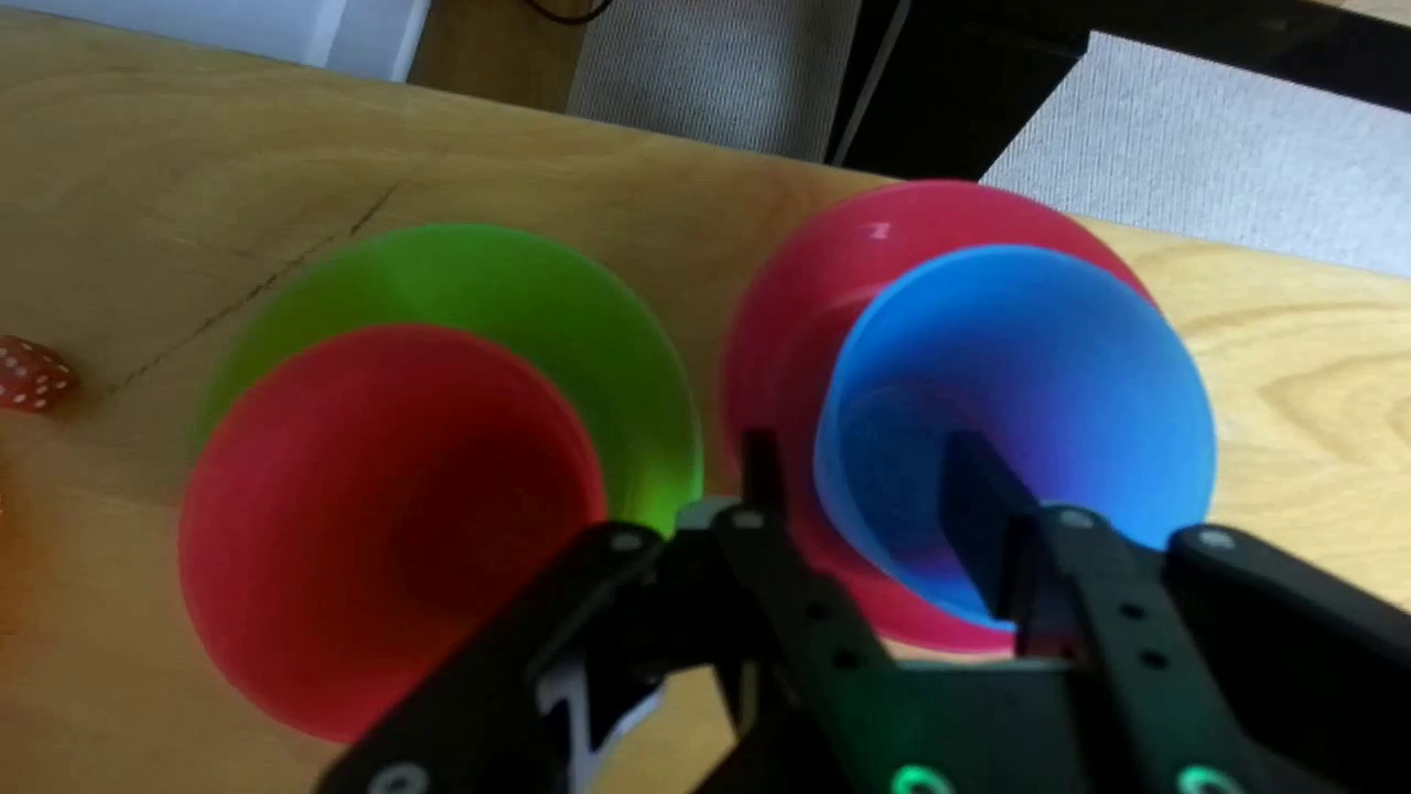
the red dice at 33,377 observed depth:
0.223 m
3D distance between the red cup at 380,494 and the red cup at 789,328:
0.120 m
